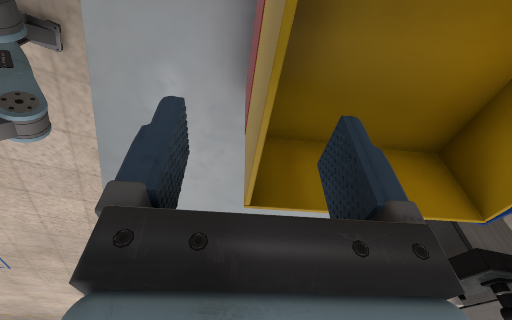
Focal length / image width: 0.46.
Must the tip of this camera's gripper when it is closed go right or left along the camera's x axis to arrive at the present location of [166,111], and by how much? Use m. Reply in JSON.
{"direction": "left", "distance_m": 0.040}

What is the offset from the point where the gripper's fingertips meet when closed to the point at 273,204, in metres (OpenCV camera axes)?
(0.011, 0.046, 0.049)

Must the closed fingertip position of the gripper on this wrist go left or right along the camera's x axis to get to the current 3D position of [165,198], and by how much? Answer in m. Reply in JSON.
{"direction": "left", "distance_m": 0.036}

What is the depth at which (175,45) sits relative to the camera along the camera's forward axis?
0.248 metres

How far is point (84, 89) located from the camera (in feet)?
4.113

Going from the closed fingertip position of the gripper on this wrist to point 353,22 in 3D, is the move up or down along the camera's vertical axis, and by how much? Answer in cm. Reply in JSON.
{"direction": "up", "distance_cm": 7.5}

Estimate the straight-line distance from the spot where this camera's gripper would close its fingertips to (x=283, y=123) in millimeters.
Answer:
91

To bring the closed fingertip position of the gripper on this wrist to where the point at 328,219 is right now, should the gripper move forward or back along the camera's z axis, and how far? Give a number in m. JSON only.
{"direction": "back", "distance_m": 0.060}

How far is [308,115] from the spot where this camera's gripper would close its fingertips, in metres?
0.095

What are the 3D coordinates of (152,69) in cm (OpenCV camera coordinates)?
(-11.3, -9.9, 26.6)

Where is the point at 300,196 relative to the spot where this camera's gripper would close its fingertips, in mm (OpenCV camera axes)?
(32, 41, 57)

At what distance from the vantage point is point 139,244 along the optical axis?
5.8 centimetres

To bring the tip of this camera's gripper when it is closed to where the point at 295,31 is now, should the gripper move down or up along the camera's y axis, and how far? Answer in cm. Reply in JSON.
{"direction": "up", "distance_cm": 7.1}

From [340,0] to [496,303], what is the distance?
2055 mm

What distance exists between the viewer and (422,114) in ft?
0.696

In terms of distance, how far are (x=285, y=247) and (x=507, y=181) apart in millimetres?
219

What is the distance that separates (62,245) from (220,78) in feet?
10.854

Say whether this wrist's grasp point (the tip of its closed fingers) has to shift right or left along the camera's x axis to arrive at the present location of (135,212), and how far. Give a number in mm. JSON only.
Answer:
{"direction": "left", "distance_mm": 34}

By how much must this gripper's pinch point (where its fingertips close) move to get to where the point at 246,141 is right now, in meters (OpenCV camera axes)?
(-0.010, -0.003, 0.078)

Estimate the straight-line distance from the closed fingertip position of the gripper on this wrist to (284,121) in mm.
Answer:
90
